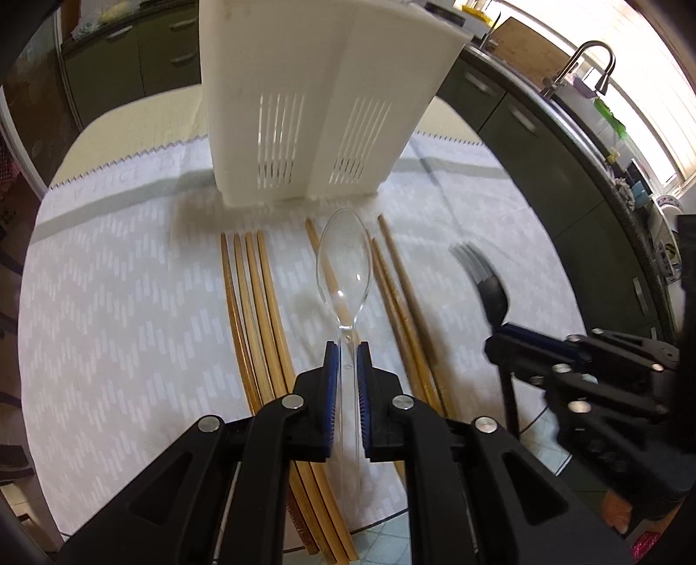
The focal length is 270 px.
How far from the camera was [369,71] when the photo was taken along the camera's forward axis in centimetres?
10.6

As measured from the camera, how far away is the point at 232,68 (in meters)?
0.084

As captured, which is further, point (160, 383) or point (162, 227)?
point (162, 227)

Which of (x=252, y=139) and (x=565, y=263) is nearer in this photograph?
(x=252, y=139)

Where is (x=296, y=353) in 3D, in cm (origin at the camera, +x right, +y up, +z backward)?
(-3.0, -4.2, -15.8)

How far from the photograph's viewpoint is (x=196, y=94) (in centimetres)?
23.7

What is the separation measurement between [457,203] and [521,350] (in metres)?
0.189

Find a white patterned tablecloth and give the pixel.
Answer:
[108,304]

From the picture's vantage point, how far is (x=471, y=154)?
0.308 metres

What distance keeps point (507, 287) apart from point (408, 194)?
0.131 meters

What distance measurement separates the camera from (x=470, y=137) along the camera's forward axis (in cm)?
33.5

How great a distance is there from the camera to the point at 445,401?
16.7cm

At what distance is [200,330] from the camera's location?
14.7 cm

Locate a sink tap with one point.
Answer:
[570,64]

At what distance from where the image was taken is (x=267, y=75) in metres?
0.095

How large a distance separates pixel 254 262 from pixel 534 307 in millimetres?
265

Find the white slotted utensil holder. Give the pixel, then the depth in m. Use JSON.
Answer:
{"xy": [321, 100], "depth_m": 0.119}

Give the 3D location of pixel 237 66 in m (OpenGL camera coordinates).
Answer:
(-0.050, 0.101, -0.085)

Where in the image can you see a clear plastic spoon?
(346, 264)

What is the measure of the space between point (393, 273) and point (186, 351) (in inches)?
6.03
